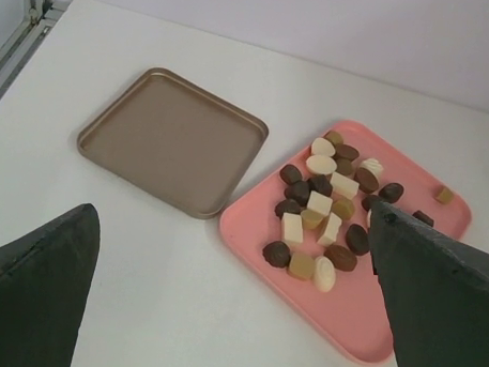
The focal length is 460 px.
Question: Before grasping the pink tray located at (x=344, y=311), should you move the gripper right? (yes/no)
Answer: yes

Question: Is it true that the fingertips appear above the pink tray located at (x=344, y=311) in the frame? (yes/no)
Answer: yes

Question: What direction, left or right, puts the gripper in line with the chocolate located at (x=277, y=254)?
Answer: right

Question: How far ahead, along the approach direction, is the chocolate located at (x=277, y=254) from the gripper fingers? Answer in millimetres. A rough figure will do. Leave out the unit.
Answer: 148

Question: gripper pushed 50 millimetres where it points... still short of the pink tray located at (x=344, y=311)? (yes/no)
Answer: yes

